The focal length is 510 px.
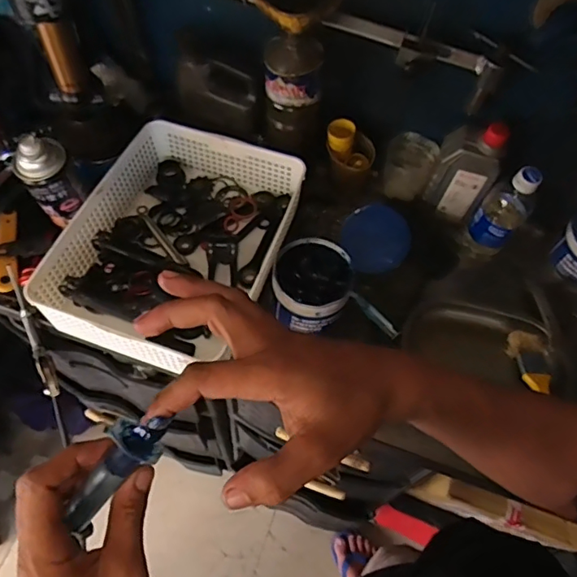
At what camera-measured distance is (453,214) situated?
2.512 feet

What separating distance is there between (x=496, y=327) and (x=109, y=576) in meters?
0.58

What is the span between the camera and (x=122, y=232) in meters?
0.72

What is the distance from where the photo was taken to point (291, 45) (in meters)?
0.61

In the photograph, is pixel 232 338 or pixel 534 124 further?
pixel 534 124

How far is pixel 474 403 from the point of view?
34.7 centimetres

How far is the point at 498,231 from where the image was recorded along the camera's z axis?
71.1cm

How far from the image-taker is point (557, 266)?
748 mm

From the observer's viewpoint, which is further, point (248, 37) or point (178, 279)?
point (248, 37)

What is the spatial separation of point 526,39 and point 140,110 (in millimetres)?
558

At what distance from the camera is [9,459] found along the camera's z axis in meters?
1.42

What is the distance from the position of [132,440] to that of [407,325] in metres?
0.46

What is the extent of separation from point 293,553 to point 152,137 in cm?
109.1

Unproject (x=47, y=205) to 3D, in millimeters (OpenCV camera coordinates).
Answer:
(-306, -106, 647)

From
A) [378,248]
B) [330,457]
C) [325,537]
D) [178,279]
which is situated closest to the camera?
[330,457]

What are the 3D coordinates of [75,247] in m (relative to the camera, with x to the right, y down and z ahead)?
(-0.270, -0.052, 0.649)

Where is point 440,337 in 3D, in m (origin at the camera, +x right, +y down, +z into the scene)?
(0.205, 0.066, 0.689)

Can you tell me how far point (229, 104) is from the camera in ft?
2.31

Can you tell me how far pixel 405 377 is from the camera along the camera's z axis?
1.044 feet

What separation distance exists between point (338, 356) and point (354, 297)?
393 millimetres

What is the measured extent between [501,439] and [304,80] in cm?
46.1

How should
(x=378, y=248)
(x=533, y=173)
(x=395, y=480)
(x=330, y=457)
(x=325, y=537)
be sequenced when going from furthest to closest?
(x=325, y=537)
(x=395, y=480)
(x=378, y=248)
(x=533, y=173)
(x=330, y=457)

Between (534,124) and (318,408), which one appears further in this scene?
(534,124)
